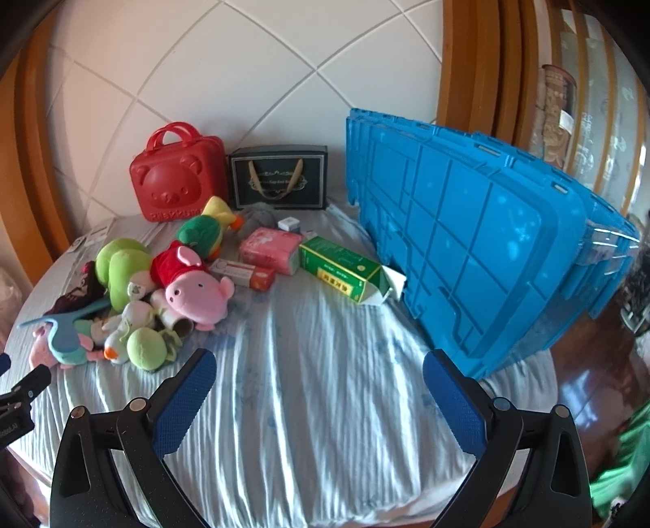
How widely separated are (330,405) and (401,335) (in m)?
0.160

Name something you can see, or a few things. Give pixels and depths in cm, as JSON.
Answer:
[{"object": "green carton", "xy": [345, 270], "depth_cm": 43.2}, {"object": "tilted blue crate", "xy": [479, 244], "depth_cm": 18.6}]

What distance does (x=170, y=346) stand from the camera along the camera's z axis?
1.079 feet

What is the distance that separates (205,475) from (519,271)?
1.245 feet

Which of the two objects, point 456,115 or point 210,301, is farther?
point 456,115

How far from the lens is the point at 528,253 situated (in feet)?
0.429

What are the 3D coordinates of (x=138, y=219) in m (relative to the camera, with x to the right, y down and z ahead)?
(-0.633, -0.200, 0.679)

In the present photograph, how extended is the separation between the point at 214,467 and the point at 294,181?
656 millimetres

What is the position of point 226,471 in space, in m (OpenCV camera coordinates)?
(-0.112, 0.231, 0.214)

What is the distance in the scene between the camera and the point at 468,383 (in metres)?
0.075

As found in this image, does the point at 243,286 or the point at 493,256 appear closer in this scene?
the point at 493,256

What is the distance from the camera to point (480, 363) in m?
0.212

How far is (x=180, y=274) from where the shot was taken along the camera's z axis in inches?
13.88

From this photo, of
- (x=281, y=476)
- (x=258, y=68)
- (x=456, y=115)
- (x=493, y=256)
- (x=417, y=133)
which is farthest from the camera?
(x=456, y=115)

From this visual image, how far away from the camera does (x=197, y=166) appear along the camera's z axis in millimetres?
529

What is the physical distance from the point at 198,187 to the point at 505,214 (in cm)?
65.5

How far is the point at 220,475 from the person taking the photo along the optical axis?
20.9cm

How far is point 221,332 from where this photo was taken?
37.7cm
